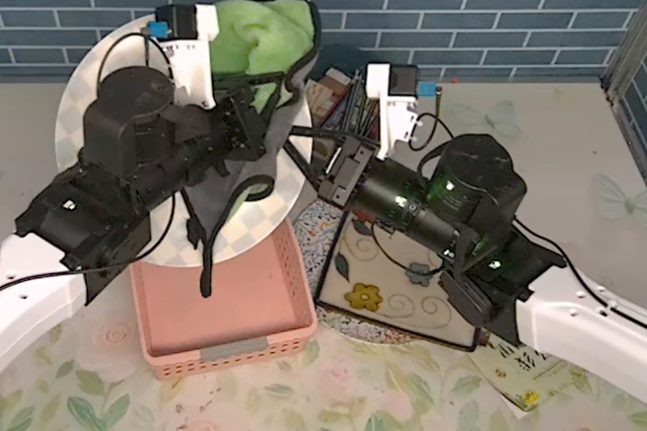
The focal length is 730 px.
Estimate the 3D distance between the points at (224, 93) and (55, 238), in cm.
18.4
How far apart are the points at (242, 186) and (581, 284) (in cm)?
28.9
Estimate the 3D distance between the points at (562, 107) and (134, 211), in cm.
91.2
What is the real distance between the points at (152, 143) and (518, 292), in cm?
31.3
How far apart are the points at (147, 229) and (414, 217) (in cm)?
24.6
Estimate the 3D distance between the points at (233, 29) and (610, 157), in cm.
75.5
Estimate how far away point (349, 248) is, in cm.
101.0
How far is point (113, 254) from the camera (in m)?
0.54
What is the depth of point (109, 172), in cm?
54.6
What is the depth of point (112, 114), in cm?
52.4
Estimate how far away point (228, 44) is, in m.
0.72
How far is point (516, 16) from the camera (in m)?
1.17
